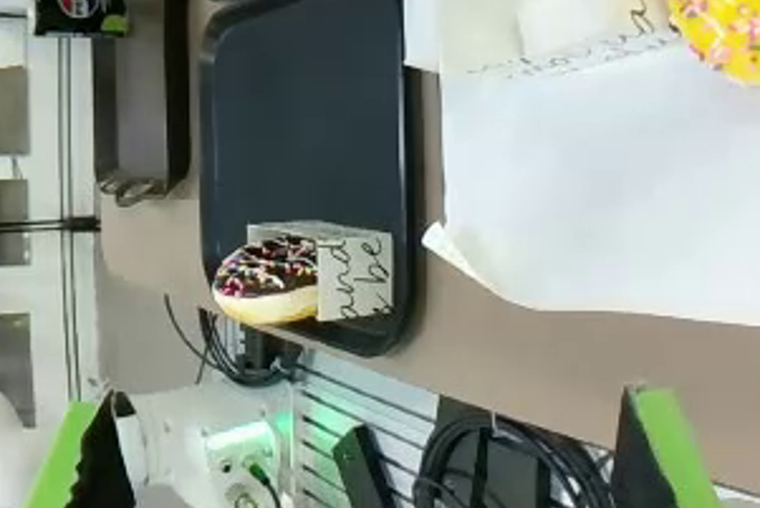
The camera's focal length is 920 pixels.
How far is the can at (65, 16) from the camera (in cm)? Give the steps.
Actual size ≈ 11.3 cm
Edges: (31, 16), (127, 16)
Size in the image = 127 - 31 = 96 px
Distance = focal length * actual size / size in the image = 920 * 11.3 / 96 = 108.3 cm
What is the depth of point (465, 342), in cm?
52.4
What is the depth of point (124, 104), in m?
1.068
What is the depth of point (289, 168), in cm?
70.8
